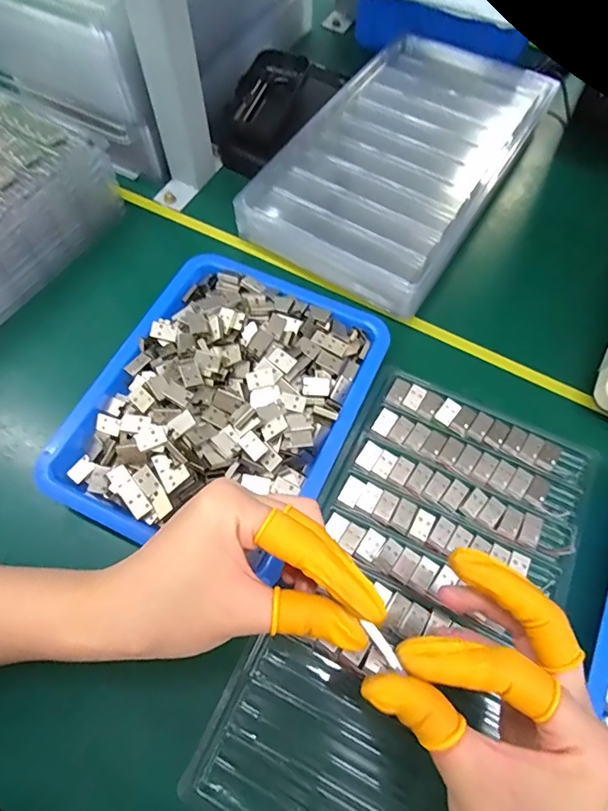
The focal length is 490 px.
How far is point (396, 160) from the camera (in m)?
0.420
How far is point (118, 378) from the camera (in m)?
0.322
